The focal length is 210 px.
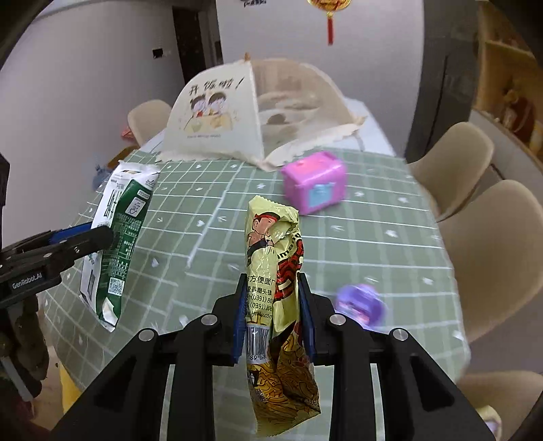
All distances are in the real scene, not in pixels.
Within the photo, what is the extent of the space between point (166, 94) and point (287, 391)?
10.740 ft

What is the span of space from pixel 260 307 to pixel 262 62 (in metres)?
0.754

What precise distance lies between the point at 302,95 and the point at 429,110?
1.305 meters

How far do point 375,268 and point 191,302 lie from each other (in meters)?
0.265

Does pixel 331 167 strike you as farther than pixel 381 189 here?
No

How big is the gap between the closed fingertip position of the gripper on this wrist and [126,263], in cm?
14.2

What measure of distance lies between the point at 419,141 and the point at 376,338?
1928 mm

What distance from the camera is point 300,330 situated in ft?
0.316

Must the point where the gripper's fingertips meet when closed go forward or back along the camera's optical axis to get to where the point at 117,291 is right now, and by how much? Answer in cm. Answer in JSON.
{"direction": "forward", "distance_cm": 2.0}

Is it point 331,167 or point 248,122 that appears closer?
point 331,167

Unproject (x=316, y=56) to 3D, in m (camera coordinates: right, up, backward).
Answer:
(0.375, 1.458, -1.303)

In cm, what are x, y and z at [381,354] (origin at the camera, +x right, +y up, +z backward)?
(4.2, -4.9, -6.2)

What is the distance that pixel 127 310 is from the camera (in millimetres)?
248

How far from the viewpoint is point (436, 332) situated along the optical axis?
19.5cm

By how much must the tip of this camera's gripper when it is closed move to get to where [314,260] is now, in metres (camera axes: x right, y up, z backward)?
(0.060, -0.009, -0.165)

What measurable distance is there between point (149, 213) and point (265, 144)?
1.026ft

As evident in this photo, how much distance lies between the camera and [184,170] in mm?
485

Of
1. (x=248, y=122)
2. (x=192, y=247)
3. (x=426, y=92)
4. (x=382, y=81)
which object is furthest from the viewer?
(x=382, y=81)

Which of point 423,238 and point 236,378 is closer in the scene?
point 236,378

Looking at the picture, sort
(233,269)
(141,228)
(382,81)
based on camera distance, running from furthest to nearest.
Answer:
1. (382,81)
2. (141,228)
3. (233,269)

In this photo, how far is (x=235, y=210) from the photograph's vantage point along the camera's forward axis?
373 millimetres

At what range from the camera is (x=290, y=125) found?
49.3 cm

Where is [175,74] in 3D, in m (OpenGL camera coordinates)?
(-1.445, 2.306, -2.268)

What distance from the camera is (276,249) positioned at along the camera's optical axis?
11.7 centimetres

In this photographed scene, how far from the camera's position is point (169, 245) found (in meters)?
0.329

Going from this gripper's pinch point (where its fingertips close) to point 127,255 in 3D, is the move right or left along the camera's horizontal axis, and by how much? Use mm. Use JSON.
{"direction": "left", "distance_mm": 136}

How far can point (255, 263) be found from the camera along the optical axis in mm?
108
